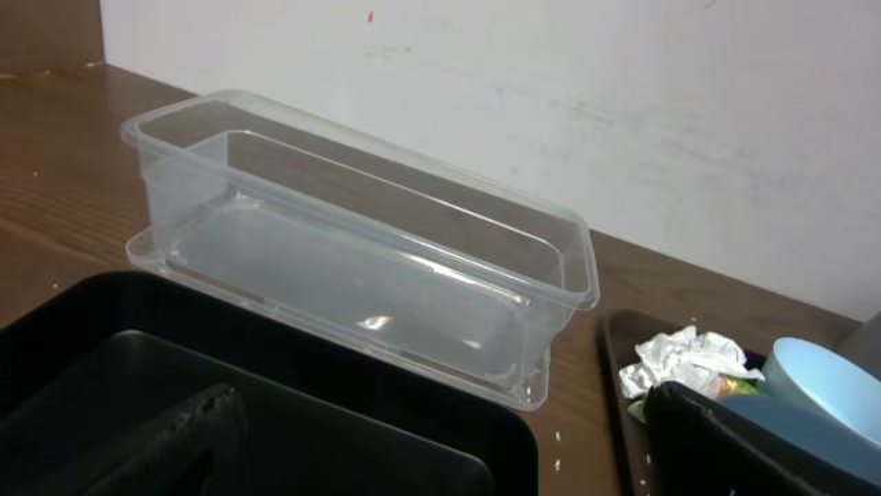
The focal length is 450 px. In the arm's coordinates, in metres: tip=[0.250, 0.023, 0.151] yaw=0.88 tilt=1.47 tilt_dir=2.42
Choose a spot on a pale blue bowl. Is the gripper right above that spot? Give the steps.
Pale blue bowl: at (812, 378)
Where the gripper would land: below the picture
Offset right in the picture ≈ 0.376 m
Offset up in the picture ≈ 0.206 m
Picture right, in the arm's axes = (cos(yaw), sin(yaw)) = (cos(0.88), sin(0.88)) = (0.637, 0.771)
Picture up, in the arm's axes = (-sin(yaw), cos(yaw)) = (-0.771, 0.637)
Move = offset right × picture right + offset up × picture up = 0.376 × (0.637, 0.771) + 0.206 × (-0.771, 0.637) = (0.081, 0.421) m
New position = tip + move = (0.250, 0.023) + (0.081, 0.421) = (0.331, 0.444) m
Distance to move = √(0.081² + 0.421²) = 0.429 m
Lined up (within 0.02 m)? 0.429 ≥ 0.02, so no
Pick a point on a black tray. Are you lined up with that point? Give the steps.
Black tray: at (362, 429)
Where the gripper would land: below the picture
Offset right in the picture ≈ 0.002 m
Offset up in the picture ≈ 0.108 m
Picture right, in the arm's axes = (cos(yaw), sin(yaw)) = (cos(0.88), sin(0.88)) = (0.637, 0.771)
Picture up, in the arm's axes = (-sin(yaw), cos(yaw)) = (-0.771, 0.637)
Move = offset right × picture right + offset up × picture up = 0.002 × (0.637, 0.771) + 0.108 × (-0.771, 0.637) = (-0.082, 0.070) m
New position = tip + move = (0.250, 0.023) + (-0.082, 0.070) = (0.168, 0.093) m
Distance to move = √((-0.082)² + 0.070²) = 0.108 m
Lined up (within 0.02 m)? 0.108 ≥ 0.02, so no
